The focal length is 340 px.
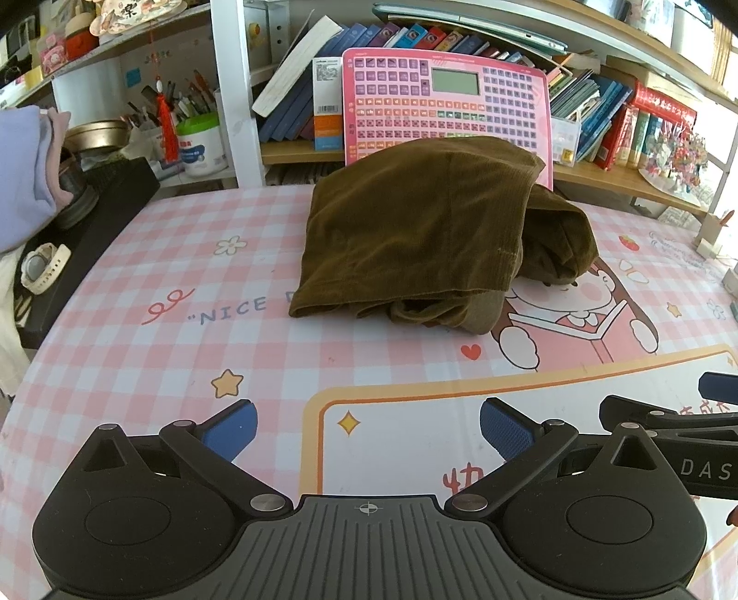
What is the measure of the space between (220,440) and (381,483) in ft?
0.416

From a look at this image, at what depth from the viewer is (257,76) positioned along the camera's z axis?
1.282 feet

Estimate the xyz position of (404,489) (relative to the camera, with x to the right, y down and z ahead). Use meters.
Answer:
(0.021, 0.104, 0.191)

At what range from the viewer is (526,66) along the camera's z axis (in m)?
0.379

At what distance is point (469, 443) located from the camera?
0.211 m

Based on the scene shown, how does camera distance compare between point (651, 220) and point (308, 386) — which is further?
point (651, 220)

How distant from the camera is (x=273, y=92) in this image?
0.364 m

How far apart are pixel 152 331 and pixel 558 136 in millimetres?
624

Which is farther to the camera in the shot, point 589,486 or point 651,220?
point 651,220

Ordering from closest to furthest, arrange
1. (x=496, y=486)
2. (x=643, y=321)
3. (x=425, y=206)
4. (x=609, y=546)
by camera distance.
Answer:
1. (x=609, y=546)
2. (x=496, y=486)
3. (x=425, y=206)
4. (x=643, y=321)

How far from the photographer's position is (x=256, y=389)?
239 millimetres

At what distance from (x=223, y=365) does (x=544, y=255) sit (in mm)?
290

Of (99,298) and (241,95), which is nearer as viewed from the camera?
(99,298)

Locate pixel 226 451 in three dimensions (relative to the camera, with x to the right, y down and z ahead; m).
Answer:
(-0.047, 0.044, 0.101)

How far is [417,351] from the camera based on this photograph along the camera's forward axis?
0.265m

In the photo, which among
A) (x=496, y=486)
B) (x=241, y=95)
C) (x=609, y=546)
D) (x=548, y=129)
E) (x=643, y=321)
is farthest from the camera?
(x=548, y=129)

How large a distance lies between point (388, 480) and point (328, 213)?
0.227 meters

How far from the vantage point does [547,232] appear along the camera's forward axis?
0.270 m

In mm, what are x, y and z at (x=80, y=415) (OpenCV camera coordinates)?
(-248, 83, 209)

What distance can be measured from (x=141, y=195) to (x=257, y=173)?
0.690ft

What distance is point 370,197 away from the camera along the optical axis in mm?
263

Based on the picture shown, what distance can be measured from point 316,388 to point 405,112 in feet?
1.220

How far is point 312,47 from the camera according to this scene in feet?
1.110
